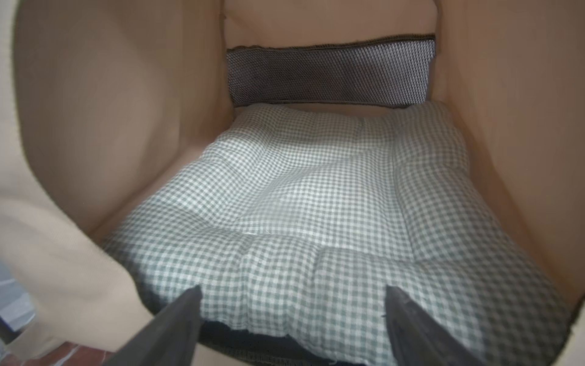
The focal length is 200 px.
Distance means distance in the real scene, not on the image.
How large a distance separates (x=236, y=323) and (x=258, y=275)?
34mm

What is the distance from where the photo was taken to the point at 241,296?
15.8 centimetres

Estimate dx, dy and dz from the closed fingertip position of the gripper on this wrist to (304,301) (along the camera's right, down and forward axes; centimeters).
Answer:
(0.9, 3.0, 5.3)

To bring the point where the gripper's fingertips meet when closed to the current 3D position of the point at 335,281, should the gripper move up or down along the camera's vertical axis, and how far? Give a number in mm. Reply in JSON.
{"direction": "down", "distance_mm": 21}

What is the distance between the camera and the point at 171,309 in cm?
7.8

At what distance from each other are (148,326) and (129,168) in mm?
201

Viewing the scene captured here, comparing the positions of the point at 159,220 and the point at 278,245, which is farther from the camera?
the point at 159,220

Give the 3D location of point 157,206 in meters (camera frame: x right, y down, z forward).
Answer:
(-0.142, 0.025, 0.219)

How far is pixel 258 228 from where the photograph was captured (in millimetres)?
237

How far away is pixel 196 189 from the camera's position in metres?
0.249

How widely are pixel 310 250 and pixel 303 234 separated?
4.4 cm

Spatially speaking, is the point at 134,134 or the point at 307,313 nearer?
the point at 307,313

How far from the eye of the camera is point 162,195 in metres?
0.230

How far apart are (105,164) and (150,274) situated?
0.108 meters

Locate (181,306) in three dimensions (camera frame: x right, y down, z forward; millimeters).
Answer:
(-43, 46, 81)

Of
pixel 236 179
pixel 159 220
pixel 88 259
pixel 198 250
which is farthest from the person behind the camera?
pixel 236 179

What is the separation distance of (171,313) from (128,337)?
12.3 cm

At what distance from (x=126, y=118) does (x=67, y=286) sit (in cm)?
14.4

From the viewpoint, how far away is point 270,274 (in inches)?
6.47

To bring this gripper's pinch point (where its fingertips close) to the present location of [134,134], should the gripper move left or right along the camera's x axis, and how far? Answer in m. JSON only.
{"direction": "left", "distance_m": 0.166}

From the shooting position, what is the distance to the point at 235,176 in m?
0.305

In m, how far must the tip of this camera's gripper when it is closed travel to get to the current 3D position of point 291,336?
0.075

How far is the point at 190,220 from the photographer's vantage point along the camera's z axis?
0.710 feet

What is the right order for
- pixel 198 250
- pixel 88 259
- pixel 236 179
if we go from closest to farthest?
pixel 88 259 < pixel 198 250 < pixel 236 179

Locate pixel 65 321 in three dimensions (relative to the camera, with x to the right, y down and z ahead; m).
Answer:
(-0.173, 0.100, 0.156)

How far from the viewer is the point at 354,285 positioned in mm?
158
